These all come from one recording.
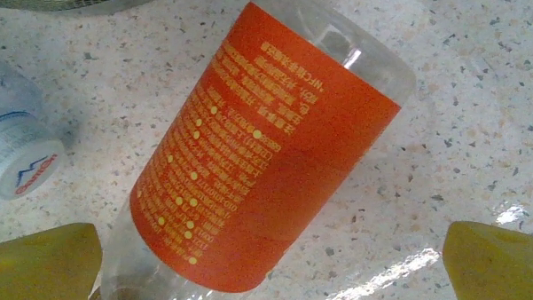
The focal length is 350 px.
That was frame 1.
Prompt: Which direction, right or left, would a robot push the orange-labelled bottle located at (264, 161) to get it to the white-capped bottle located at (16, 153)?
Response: left

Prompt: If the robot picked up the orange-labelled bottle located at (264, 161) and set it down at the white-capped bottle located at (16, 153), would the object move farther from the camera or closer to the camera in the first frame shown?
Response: farther

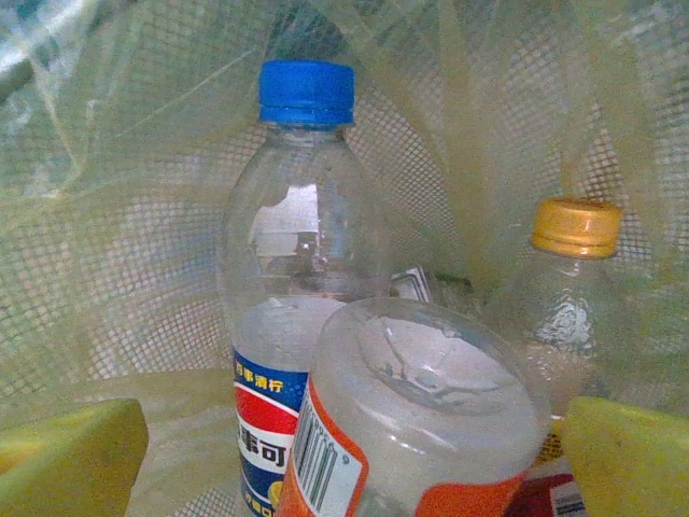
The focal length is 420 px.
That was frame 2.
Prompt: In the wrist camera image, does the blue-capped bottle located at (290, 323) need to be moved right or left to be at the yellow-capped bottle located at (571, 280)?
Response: right

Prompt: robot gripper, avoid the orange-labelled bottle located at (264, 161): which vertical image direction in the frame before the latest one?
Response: down

